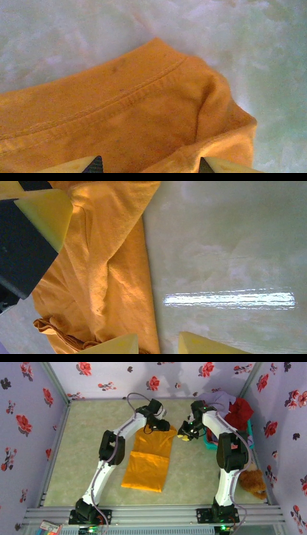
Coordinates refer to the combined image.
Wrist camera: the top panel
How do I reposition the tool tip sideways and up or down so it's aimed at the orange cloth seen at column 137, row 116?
left: 0.7 cm, up: 0.4 cm
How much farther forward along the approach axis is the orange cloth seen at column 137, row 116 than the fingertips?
2.4 cm
